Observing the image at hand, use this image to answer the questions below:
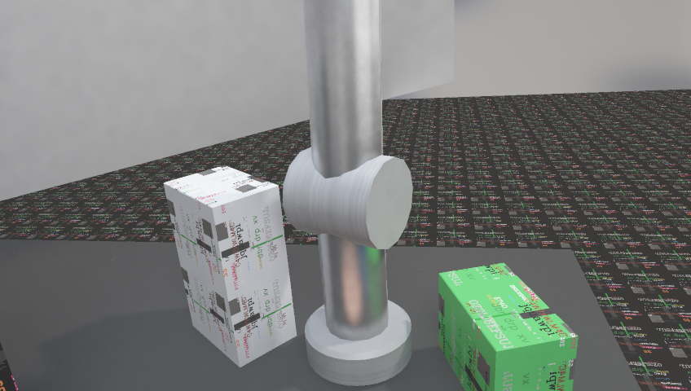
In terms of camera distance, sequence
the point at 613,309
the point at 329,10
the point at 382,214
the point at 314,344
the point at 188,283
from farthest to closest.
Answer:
the point at 613,309
the point at 188,283
the point at 314,344
the point at 382,214
the point at 329,10

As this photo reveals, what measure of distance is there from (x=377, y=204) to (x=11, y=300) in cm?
50.2

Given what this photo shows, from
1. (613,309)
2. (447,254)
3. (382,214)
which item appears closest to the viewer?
(382,214)

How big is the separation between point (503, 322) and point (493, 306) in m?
0.021

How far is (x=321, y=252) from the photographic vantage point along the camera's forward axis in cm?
44.1

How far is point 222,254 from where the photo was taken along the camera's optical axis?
1.446 ft

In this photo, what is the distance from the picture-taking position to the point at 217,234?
433 millimetres

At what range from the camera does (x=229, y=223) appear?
438 mm

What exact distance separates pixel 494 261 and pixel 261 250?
0.309m

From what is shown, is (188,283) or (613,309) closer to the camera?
(188,283)

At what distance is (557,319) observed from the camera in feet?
1.273

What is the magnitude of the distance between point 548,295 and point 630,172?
2457 mm

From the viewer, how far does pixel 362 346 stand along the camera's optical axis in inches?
17.48

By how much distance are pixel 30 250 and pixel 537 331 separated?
71.0cm

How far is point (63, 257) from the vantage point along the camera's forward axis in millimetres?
730

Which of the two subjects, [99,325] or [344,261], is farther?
[99,325]

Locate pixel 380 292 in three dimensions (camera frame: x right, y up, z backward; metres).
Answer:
(0.031, -0.084, -0.447)

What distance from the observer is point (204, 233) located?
452mm

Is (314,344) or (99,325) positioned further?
(99,325)

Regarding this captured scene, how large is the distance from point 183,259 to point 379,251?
20.3 cm

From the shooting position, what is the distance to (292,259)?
0.676m

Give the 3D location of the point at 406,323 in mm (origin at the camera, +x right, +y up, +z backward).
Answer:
(55, -116, -470)

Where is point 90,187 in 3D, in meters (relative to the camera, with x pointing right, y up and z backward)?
(-1.491, 0.045, -3.033)
